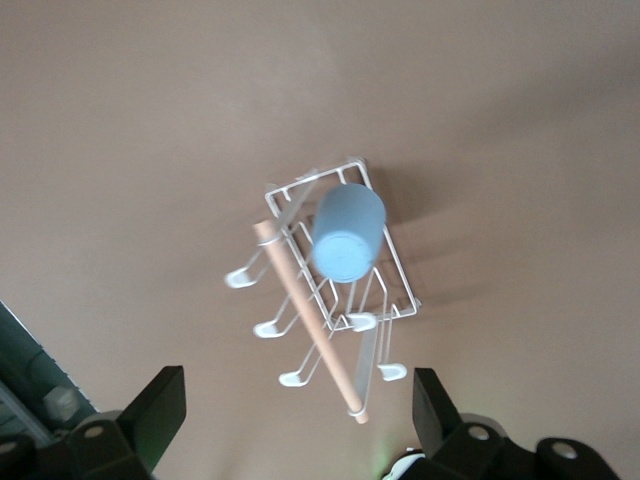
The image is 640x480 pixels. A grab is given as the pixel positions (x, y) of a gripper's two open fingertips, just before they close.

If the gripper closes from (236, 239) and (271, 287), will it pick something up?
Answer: Yes

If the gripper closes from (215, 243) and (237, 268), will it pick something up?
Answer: No

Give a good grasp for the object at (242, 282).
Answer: [[233, 253], [269, 278]]

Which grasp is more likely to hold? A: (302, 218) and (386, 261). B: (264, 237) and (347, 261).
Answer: A

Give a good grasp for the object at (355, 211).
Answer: [[304, 219], [390, 249]]

